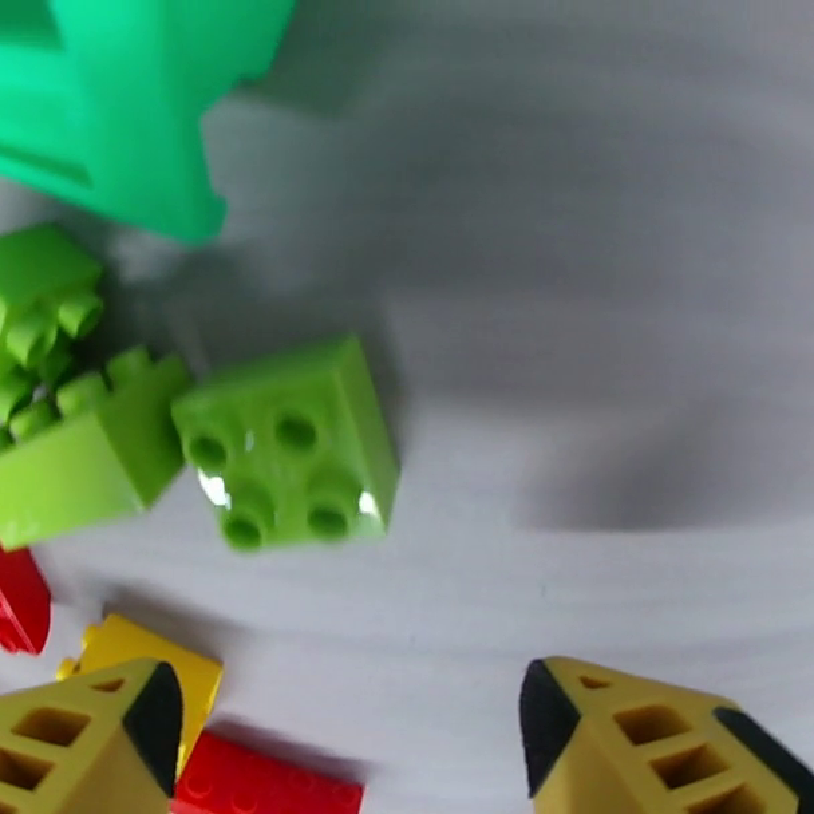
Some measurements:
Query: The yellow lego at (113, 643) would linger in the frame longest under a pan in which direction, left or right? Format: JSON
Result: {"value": "left"}
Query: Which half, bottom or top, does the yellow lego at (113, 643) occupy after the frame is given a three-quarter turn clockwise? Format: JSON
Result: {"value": "bottom"}
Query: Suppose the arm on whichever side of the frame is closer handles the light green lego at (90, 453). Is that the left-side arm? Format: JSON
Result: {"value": "yes"}
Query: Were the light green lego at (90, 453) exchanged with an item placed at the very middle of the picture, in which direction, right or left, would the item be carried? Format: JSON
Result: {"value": "left"}
